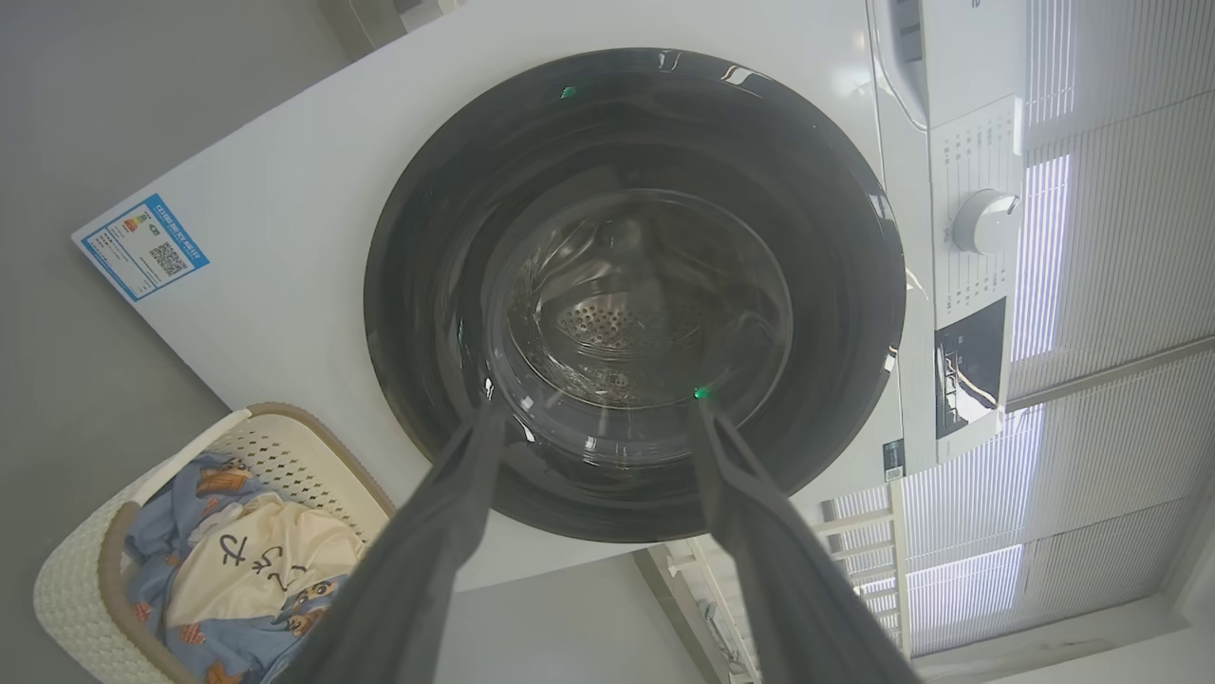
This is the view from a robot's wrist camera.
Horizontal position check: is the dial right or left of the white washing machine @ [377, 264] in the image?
right
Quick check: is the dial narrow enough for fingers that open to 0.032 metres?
No.
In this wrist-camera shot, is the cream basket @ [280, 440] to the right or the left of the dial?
left
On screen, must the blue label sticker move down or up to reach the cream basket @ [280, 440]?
down
